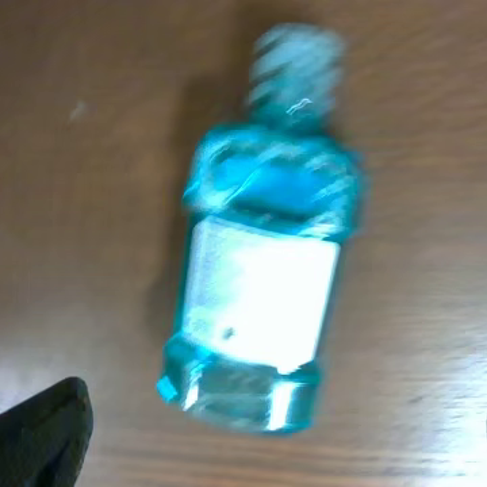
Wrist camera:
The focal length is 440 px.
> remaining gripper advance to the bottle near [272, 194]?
Estimated 99 millimetres.
